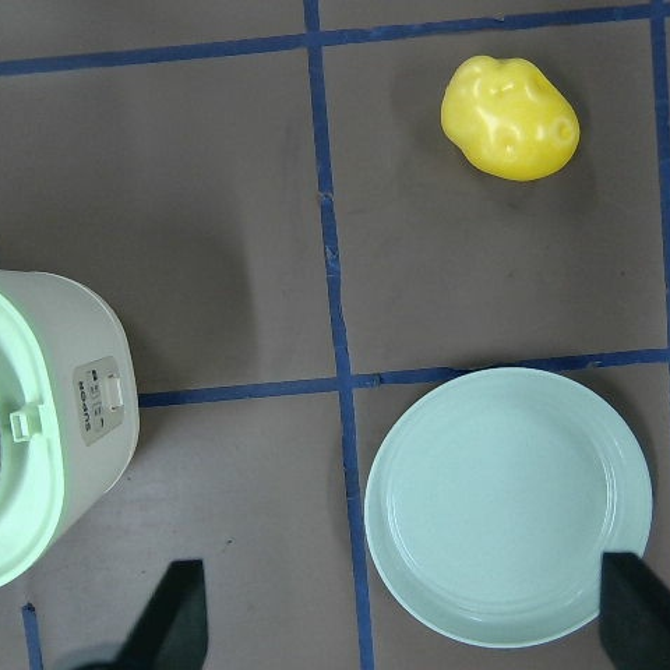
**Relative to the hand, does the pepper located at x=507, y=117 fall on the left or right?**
right

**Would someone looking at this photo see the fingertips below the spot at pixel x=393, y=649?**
no

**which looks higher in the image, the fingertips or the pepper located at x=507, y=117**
the pepper located at x=507, y=117

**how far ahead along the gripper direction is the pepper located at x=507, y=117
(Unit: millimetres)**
~264 millimetres

